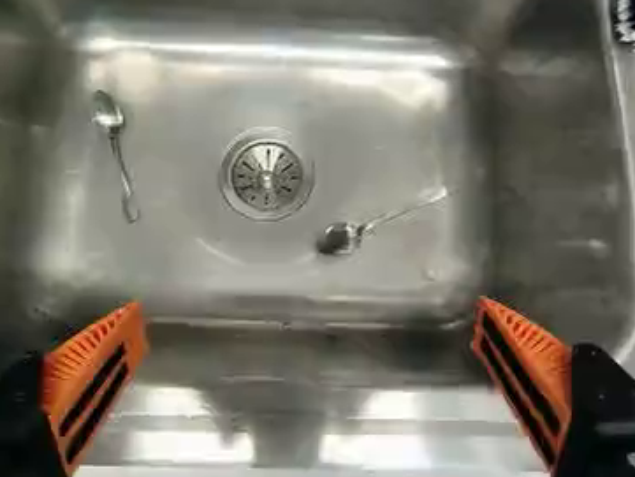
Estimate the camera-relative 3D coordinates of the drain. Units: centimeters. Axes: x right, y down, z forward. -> (-4.8, -3.9, 49.1)
